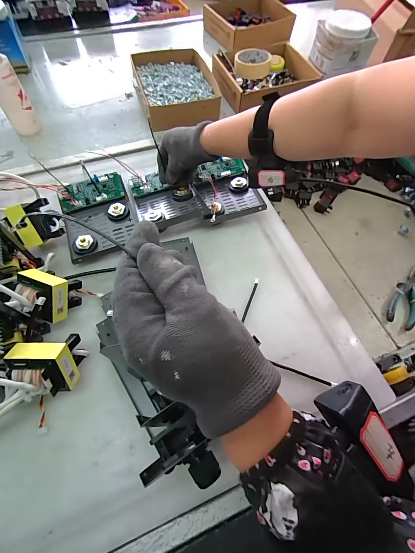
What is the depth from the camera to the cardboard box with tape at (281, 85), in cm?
69.0
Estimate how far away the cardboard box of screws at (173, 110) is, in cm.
65.3
